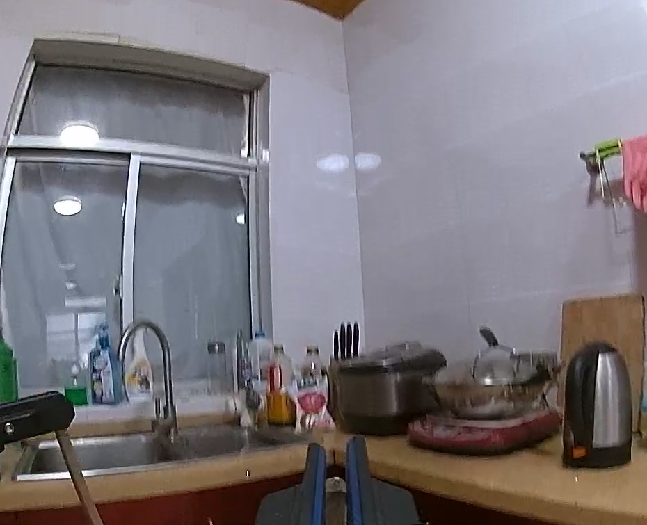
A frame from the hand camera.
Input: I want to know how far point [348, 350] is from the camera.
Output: 4.7 ft
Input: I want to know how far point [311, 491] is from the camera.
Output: 0.3 ft
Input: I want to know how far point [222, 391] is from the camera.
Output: 4.9 ft
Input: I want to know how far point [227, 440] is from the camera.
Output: 3.7 ft
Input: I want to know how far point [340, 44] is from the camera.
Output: 7.3 ft
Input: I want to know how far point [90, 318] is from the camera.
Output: 4.7 ft
